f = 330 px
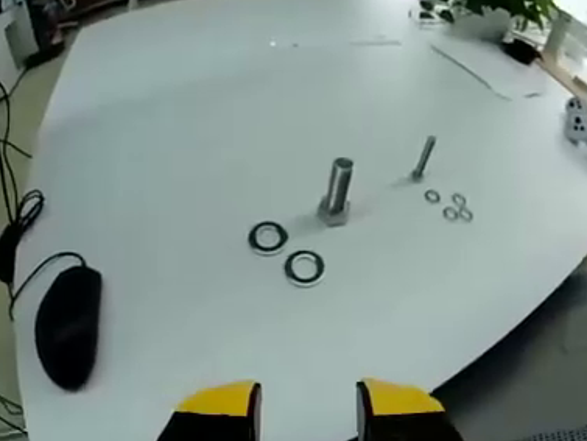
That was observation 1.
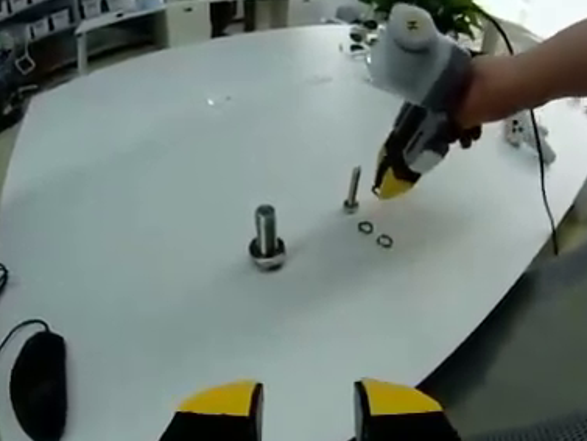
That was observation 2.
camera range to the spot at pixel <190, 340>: 27.1 cm
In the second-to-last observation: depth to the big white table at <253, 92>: 45.5 cm
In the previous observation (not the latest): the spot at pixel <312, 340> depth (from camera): 24.4 cm
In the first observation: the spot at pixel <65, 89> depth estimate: 49.1 cm
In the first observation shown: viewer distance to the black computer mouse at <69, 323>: 21.5 cm
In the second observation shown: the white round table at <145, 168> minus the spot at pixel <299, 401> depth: 22.1 cm
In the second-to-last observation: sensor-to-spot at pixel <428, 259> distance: 29.3 cm
